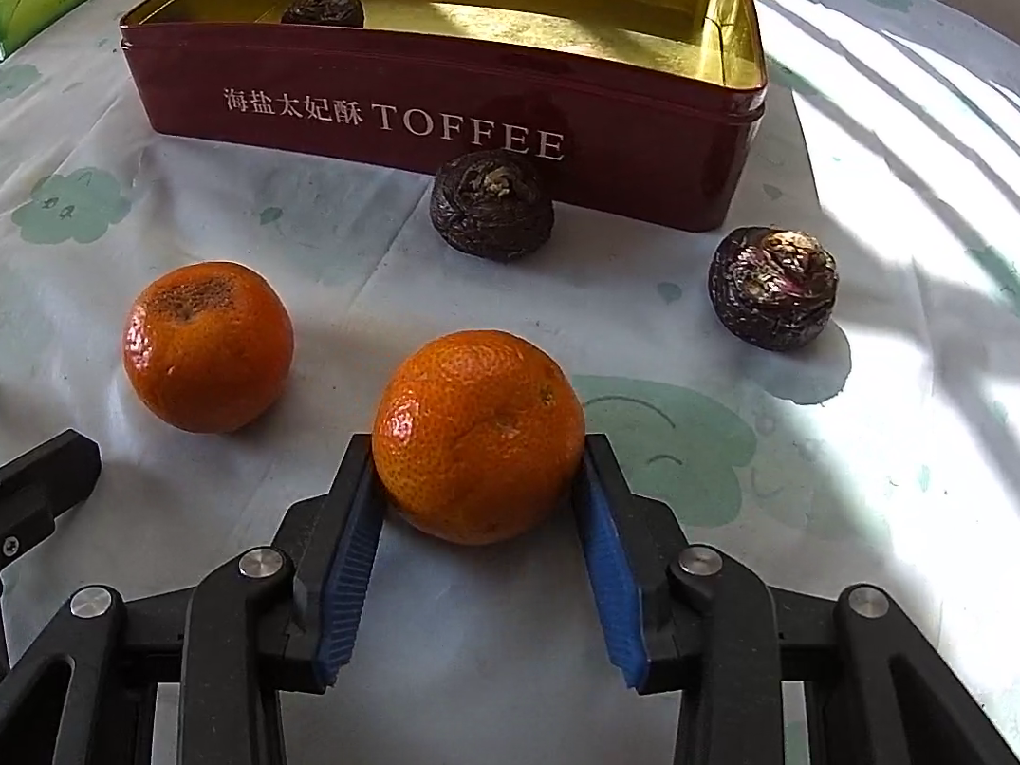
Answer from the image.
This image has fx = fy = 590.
Which has less clearance from the photo's bottom edge, the dark passion fruit near (773, 281) or the mandarin near (478, 439)? Answer: The mandarin
With image x growing to the right, if the target is the mandarin near (478, 439) and the gripper is at the dark passion fruit near (773, 281), is the error (target x minus gripper x) positive or negative? Answer: Negative
To stack the dark passion fruit near (773, 281) on top of the mandarin near (478, 439), which way across the picture must the dark passion fruit near (773, 281) be moved, right or left? Answer: Left
